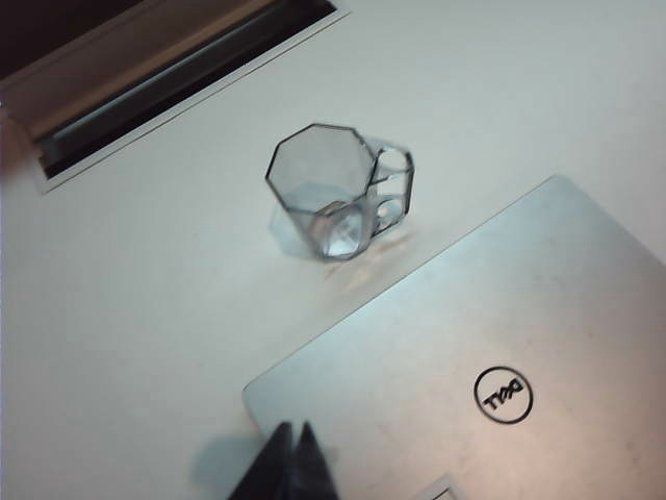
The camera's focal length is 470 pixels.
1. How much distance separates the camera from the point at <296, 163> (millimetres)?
Approx. 374 millimetres
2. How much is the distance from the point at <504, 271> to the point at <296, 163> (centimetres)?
Approx. 18.6 centimetres
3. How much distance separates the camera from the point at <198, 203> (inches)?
Approx. 18.6 inches
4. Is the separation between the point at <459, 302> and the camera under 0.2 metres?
No
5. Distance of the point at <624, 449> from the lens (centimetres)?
Approx. 31.5 centimetres
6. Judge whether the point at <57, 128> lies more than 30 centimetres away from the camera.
Yes
